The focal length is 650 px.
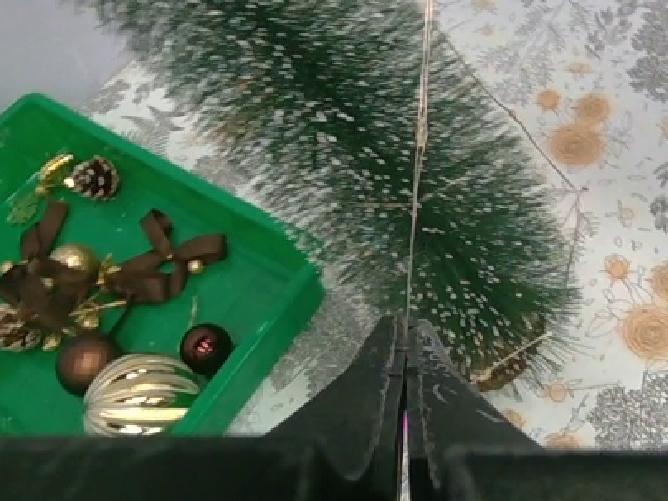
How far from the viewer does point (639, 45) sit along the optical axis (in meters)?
0.545

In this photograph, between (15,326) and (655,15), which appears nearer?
(15,326)

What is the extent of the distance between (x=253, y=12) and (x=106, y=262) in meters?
0.373

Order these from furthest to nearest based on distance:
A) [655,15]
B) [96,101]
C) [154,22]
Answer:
1. [96,101]
2. [655,15]
3. [154,22]

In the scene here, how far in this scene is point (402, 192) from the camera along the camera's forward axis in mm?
269

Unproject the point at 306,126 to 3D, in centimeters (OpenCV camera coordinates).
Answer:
(-0.9, -4.5, 23.8)

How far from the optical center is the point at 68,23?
65.7 cm

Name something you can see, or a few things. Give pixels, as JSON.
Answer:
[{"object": "thin gold strand", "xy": [420, 133]}]

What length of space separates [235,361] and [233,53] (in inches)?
9.78

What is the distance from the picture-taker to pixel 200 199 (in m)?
0.525

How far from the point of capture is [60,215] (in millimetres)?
613

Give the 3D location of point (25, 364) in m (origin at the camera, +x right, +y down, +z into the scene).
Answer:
(-0.245, 0.091, 0.546)

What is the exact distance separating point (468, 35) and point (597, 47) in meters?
0.122

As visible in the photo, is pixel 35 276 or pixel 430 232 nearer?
pixel 430 232

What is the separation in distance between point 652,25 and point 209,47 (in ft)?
1.606

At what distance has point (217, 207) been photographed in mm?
516

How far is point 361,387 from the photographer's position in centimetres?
10.0

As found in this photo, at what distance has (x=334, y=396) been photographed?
96mm
